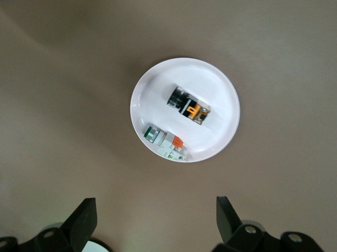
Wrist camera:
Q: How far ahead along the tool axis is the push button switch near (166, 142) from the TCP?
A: around 19.2 centimetres
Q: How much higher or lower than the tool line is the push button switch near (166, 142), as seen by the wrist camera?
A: up 1.0 centimetres
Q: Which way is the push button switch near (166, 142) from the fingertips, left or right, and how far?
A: right 0.6 centimetres
